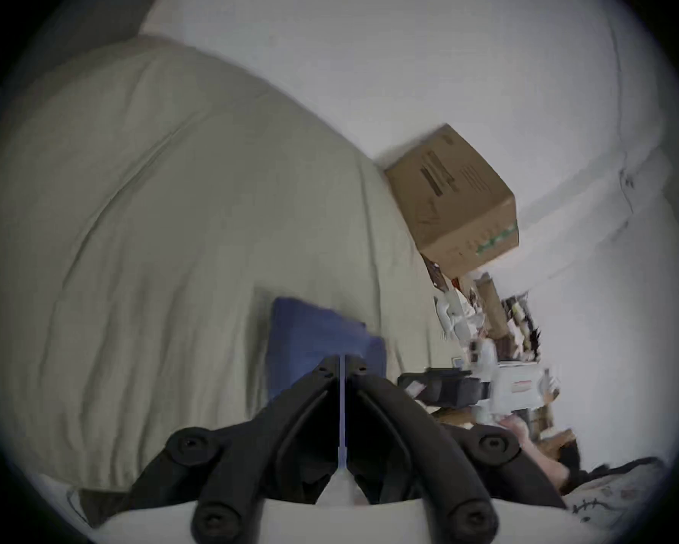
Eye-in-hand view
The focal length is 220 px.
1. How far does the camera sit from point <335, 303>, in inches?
13.9 in
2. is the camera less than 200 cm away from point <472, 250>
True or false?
true
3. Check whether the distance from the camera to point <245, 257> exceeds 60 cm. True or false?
false
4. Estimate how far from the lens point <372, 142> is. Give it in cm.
103.0 cm
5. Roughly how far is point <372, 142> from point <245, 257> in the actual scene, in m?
1.068 m
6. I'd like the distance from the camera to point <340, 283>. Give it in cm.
38.7 cm
